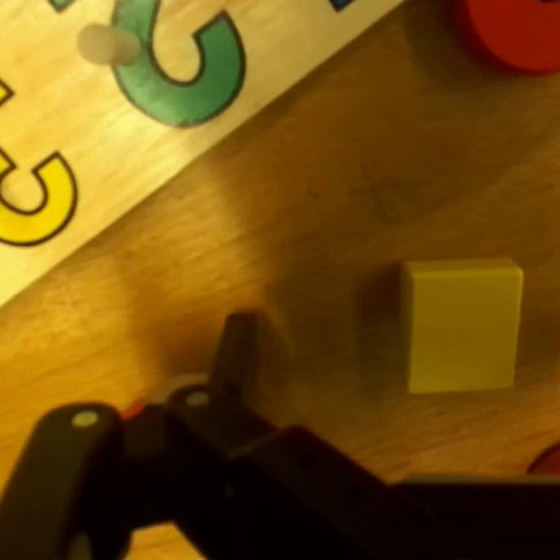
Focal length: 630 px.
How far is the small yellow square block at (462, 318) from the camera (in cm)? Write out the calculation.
Actual size ~ 3.3 cm
Endpoints: (460, 260), (466, 390)
Apparent size = sqrt((466 - 460)**2 + (390 - 260)**2) = 130 px
Distance = focal length * actual size / apparent size = 630 * 3.3 / 130 = 16.0 cm
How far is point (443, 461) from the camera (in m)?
0.179
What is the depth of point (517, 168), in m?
0.152
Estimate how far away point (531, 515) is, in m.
0.089
